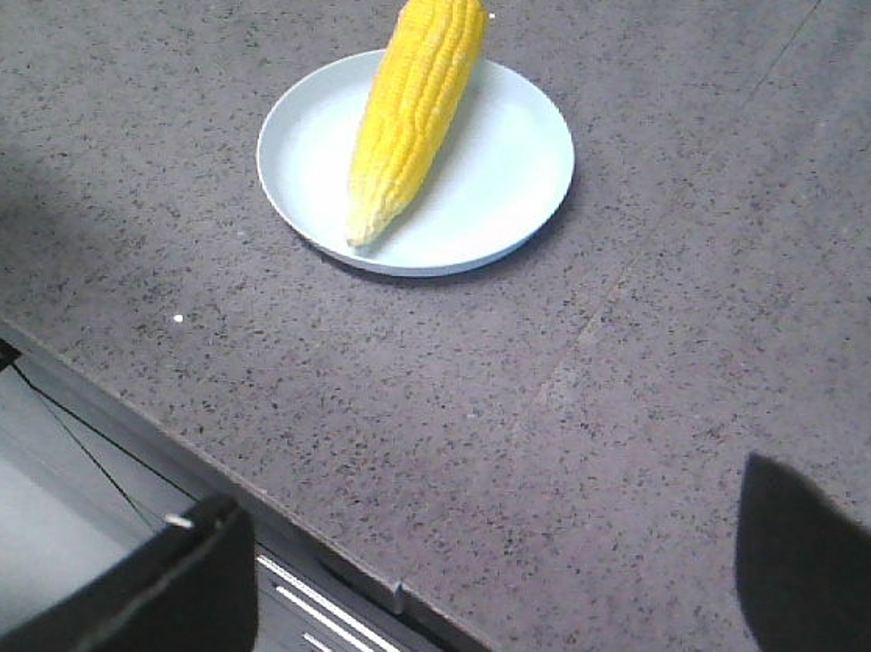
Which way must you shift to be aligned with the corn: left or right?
Relative to the end effector, the corn falls on the left.
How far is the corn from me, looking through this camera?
The camera sees the corn at a depth of 42.8 centimetres.
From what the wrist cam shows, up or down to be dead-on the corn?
To point straight at the corn, the robot's hand shifts in its camera picture up.
